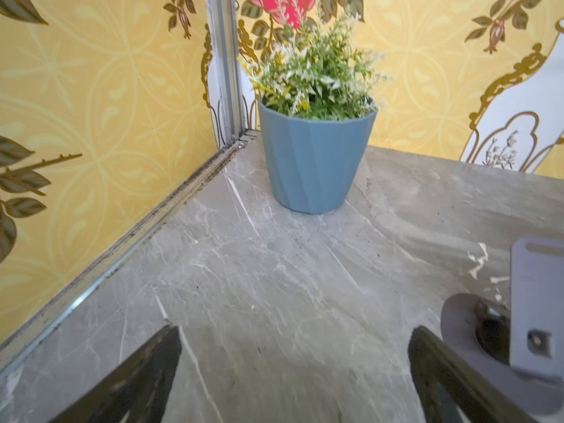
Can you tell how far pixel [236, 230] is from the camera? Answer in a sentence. That's 0.28 m.
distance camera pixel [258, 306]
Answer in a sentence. It's 0.22 m away.
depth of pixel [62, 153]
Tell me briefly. Estimated at 0.25 m.
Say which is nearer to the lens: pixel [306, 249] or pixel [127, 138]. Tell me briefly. pixel [306, 249]
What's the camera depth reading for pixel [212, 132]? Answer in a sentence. It's roughly 0.48 m from the lens.
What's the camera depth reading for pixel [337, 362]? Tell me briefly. Roughly 0.18 m from the viewpoint.
